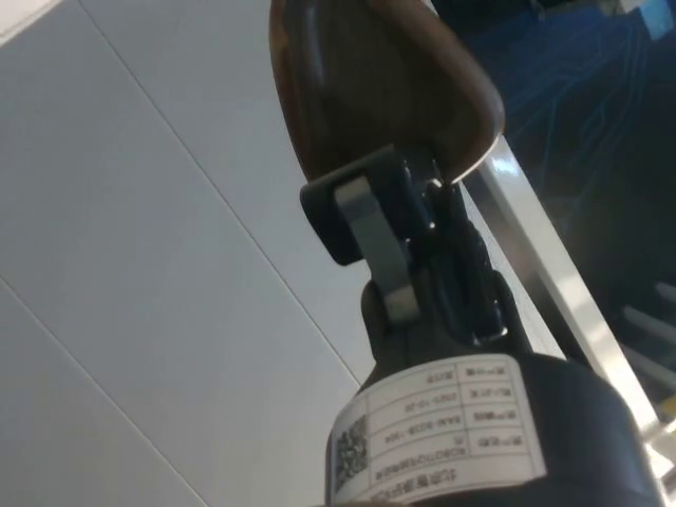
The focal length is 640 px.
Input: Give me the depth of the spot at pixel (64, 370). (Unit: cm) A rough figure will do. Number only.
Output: 119
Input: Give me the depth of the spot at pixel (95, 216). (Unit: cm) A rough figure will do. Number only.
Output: 113
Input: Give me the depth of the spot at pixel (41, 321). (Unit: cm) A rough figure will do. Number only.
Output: 116
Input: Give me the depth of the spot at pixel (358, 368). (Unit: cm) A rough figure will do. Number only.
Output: 132
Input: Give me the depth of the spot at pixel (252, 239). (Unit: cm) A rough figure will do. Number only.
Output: 120
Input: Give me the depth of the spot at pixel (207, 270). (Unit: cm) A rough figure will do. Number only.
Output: 120
